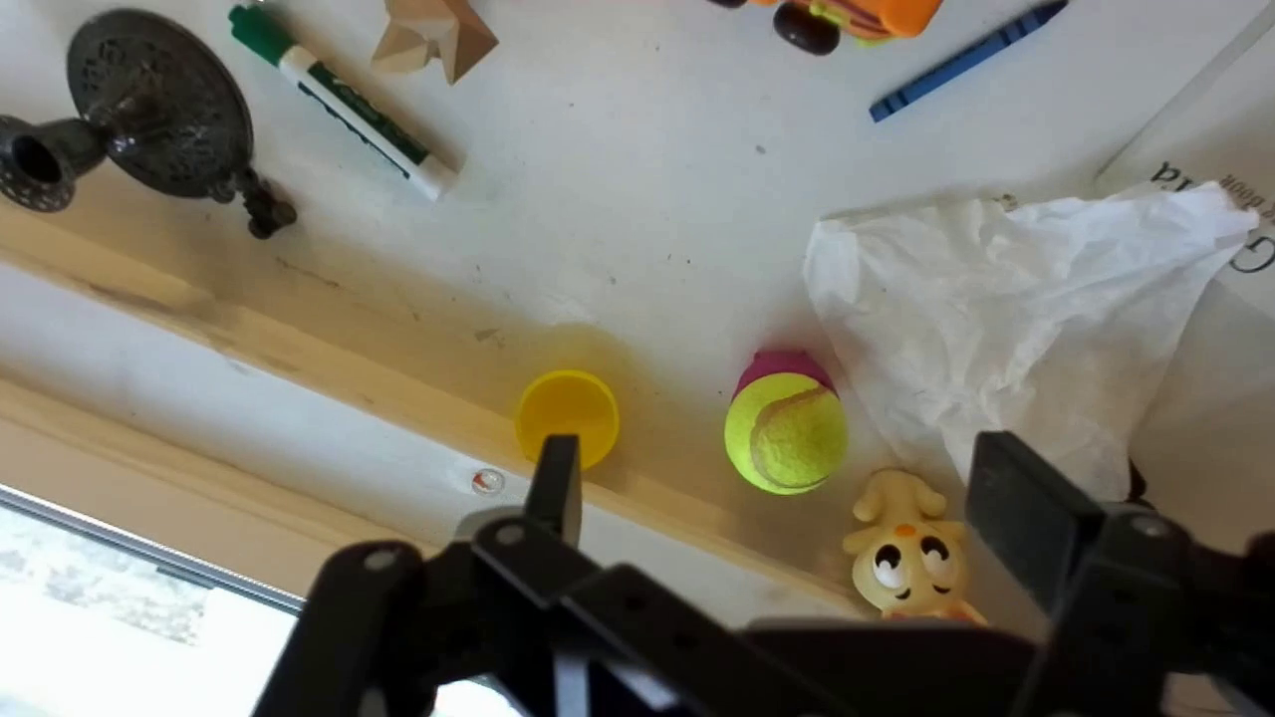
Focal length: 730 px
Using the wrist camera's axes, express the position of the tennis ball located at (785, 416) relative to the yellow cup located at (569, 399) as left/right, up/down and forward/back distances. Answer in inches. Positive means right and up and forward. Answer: [4.4, -0.2, -2.9]
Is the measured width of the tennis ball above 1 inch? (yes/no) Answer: Yes
